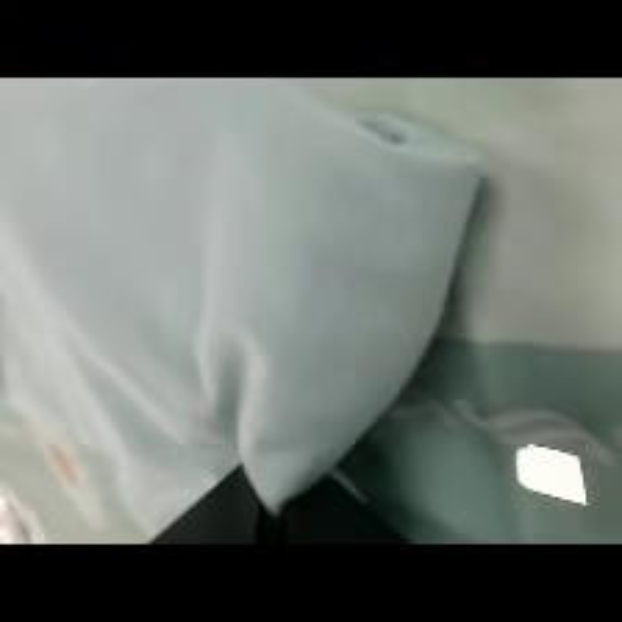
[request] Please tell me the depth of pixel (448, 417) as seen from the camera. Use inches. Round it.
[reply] 6 inches.
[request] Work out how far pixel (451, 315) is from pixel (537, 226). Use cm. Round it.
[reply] 3 centimeters.
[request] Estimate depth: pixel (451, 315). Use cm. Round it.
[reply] 14 centimeters.
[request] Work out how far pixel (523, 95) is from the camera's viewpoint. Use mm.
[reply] 106 millimeters.
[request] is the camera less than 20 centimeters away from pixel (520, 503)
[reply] Yes.
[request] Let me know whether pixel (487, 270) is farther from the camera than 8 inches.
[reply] No.
